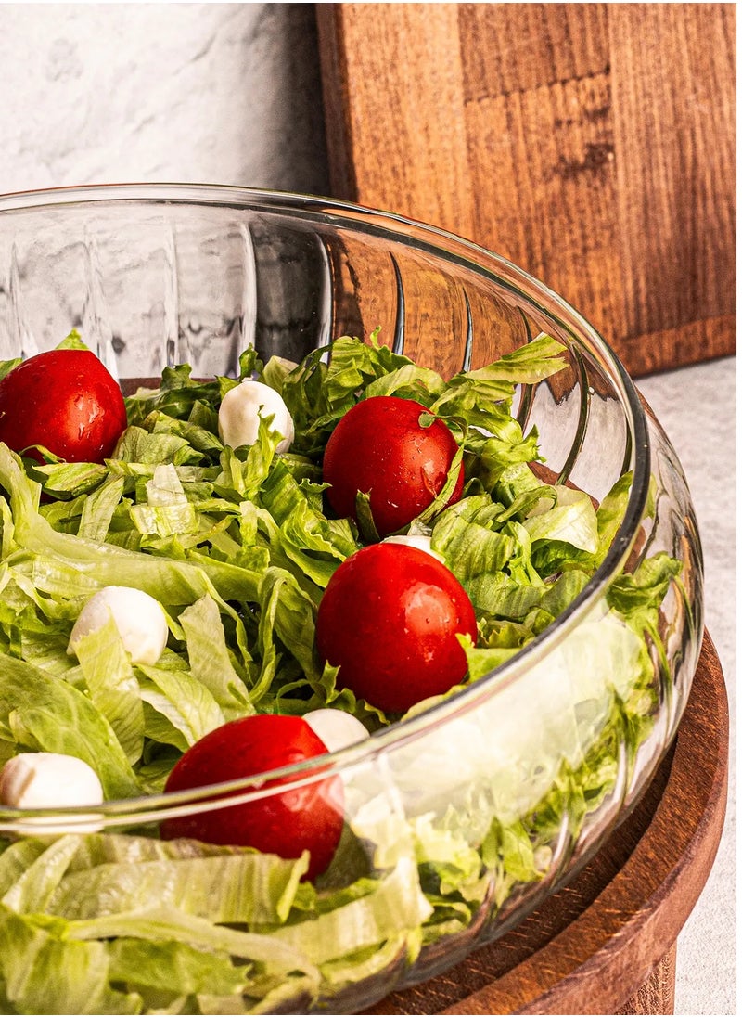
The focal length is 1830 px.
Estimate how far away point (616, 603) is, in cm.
30.9
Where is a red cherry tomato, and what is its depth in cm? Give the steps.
Pixel: (271, 812)
Edges: (183, 754), (341, 830)
Size in pixels = √((341 - 183)² + (830 - 754)²) = 175 px
Actual size ≈ 2.7 cm
Distance = focal length · actual size / size in pixels = 1830 · 2.7 / 175 = 28.2 cm
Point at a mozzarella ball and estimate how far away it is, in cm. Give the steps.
Pixel: (127, 621)
Edges: (83, 608), (167, 635)
Size in pixels = √((167 - 83)² + (635 - 608)²) = 88 px
Actual size ≈ 1.6 cm
Distance = focal length · actual size / size in pixels = 1830 · 1.6 / 88 = 33.3 cm
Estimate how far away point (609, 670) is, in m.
0.30
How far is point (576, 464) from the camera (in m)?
0.40
